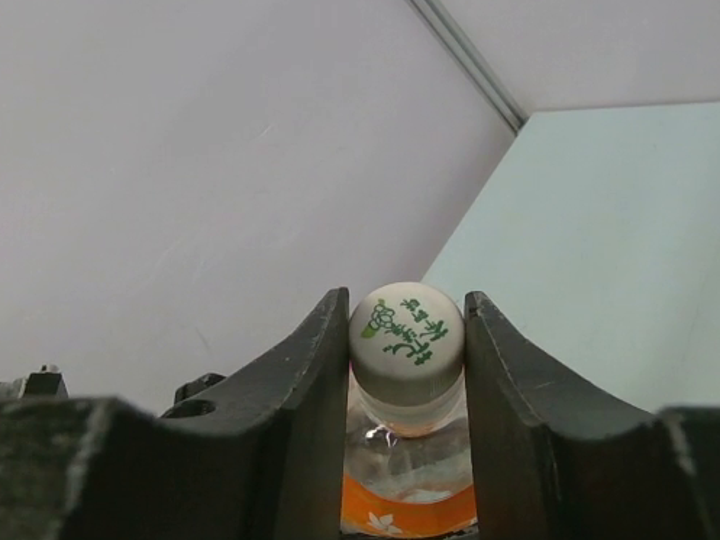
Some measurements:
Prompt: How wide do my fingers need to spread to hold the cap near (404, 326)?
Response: 2.1 cm

